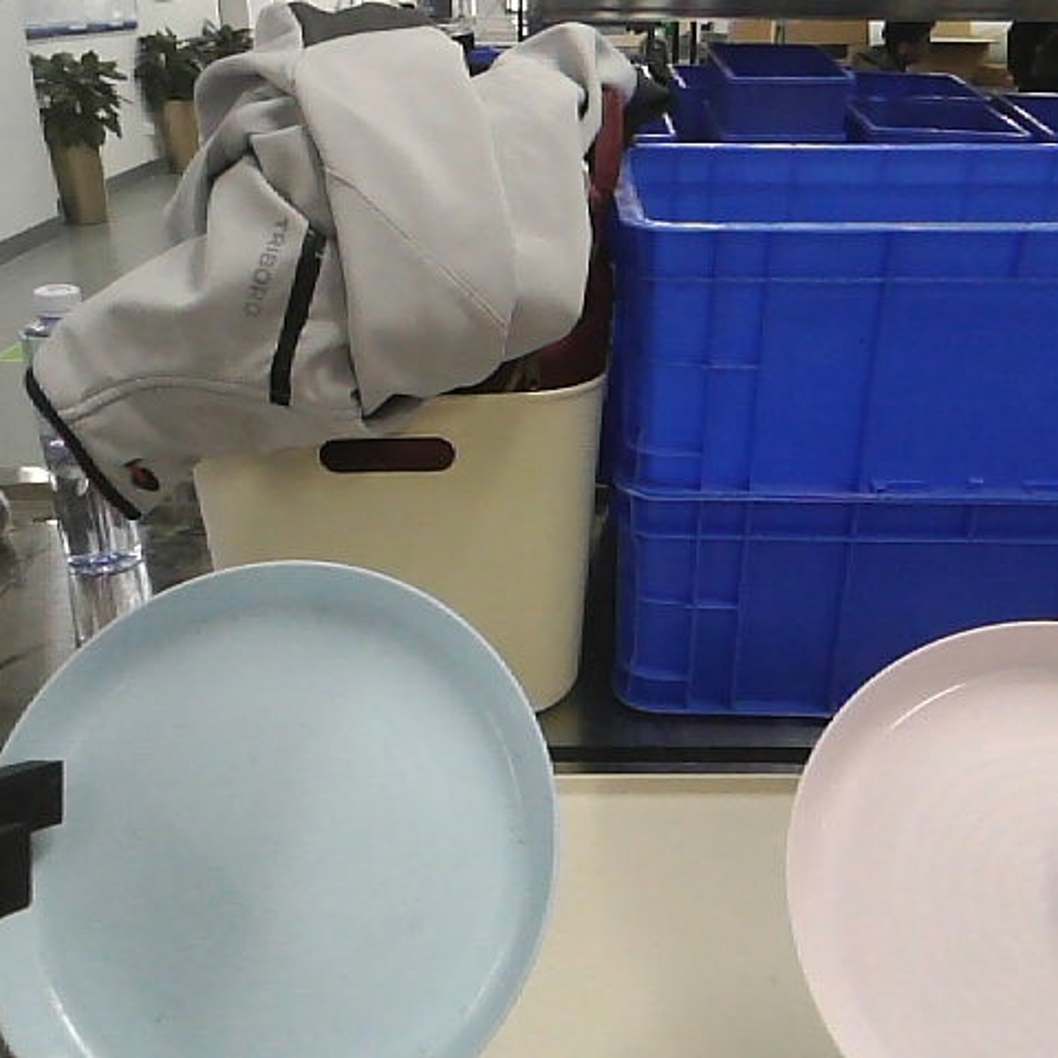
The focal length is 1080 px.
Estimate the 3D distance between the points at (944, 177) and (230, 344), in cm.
61.5
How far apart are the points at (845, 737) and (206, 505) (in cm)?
41.6
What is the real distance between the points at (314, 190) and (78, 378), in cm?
14.6
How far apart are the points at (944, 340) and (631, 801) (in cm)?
32.1
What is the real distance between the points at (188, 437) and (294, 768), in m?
0.230
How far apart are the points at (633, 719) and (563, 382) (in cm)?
23.3
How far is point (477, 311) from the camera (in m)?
0.520
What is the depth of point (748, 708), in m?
0.714
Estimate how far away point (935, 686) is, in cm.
40.1
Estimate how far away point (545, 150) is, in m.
0.572
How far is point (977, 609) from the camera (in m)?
0.691
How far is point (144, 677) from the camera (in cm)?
38.2
